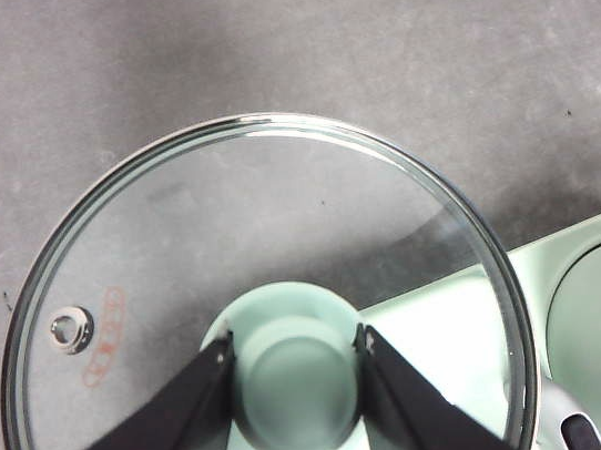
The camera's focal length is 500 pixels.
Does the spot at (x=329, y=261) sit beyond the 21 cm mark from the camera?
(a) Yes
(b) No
a
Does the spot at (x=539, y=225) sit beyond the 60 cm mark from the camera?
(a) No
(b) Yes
a
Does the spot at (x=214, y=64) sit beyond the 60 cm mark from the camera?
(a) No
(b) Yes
a
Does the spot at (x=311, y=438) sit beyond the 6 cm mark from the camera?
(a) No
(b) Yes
b
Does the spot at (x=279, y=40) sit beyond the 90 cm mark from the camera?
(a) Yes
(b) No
b
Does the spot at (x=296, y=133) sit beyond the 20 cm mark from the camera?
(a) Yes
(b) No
b
